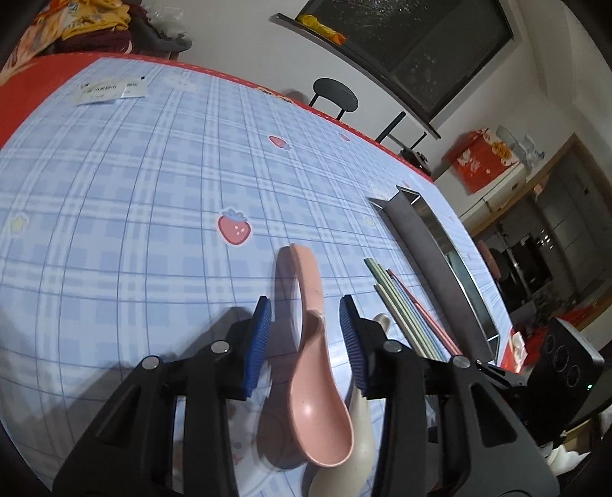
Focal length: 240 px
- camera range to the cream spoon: 11.2 cm.
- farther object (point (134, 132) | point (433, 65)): Point (433, 65).
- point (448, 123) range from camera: 149.0 cm.
